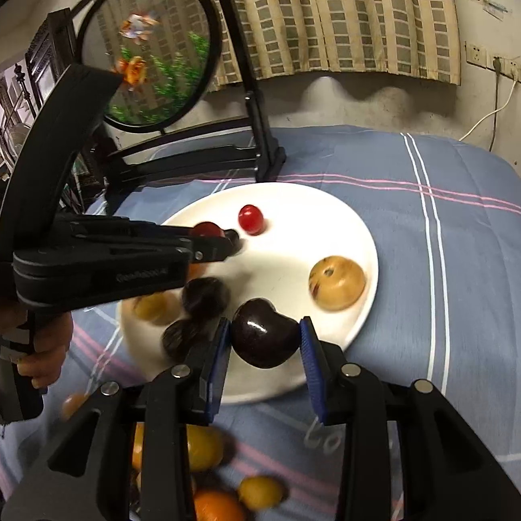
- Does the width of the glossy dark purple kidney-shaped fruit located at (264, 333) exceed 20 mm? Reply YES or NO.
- YES
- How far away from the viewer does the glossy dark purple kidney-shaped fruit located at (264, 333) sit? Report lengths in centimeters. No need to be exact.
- approximately 11 cm
